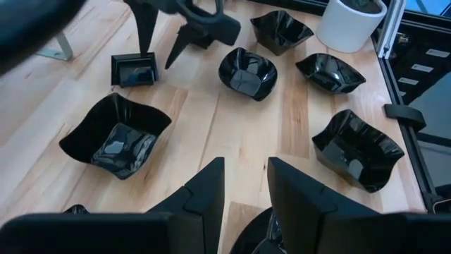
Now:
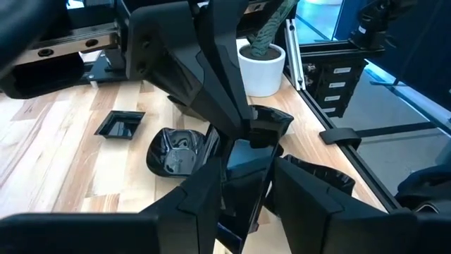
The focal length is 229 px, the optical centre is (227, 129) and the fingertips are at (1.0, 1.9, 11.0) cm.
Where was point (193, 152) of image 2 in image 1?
[258, 77]
